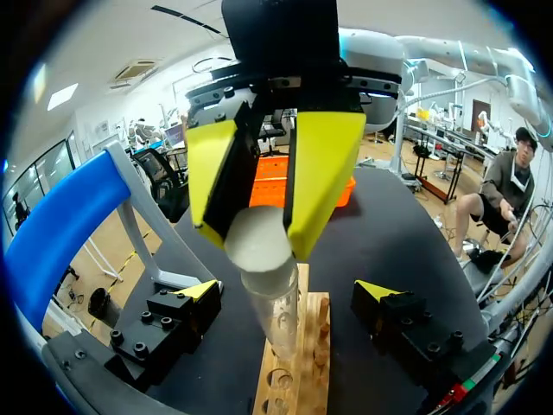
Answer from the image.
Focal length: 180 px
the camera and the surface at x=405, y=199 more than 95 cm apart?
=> Nope.
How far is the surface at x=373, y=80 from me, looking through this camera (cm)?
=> 7.9 cm.
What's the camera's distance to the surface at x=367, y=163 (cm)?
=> 221.7 cm.
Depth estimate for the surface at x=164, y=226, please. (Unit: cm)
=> 19.8 cm.
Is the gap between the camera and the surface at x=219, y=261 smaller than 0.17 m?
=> Nope.
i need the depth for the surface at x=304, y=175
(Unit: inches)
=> 2.6 in.
